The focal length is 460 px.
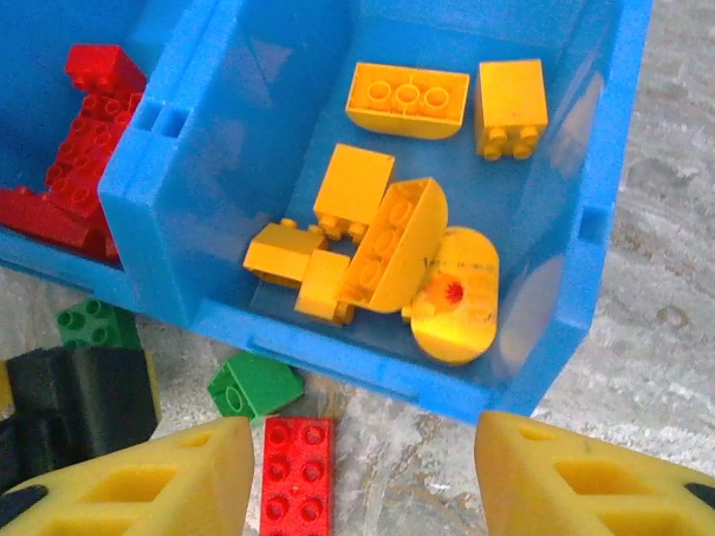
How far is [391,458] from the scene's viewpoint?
228 millimetres

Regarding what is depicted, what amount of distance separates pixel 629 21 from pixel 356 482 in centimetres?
22.3

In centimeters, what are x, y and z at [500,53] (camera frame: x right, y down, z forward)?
(8.6, -13.0, 27.5)

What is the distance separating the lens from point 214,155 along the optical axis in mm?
180

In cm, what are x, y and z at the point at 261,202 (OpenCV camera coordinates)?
(-4.8, -3.3, 23.1)

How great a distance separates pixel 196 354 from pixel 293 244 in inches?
3.36

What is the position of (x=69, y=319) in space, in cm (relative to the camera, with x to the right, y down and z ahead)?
(-15.6, 2.8, 24.8)

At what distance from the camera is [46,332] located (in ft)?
0.874

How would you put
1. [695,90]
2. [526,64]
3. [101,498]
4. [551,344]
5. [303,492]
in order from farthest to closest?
[695,90], [526,64], [303,492], [551,344], [101,498]

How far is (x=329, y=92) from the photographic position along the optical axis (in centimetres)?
28.0

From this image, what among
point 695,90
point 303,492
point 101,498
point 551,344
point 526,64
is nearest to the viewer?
point 101,498

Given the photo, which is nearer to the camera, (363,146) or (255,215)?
(255,215)

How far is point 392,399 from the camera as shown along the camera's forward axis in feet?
0.769

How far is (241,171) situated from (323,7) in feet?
0.348

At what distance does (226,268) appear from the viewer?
0.213 m

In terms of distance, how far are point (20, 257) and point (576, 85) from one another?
26.3 cm

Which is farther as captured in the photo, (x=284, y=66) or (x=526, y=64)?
(x=526, y=64)

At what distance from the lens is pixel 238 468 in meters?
0.085

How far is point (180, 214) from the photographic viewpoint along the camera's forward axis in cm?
16.9

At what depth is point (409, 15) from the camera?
28.4 cm

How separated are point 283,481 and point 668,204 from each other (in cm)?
24.4

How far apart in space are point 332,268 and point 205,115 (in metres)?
0.089

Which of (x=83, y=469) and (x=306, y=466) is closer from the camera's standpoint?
(x=83, y=469)
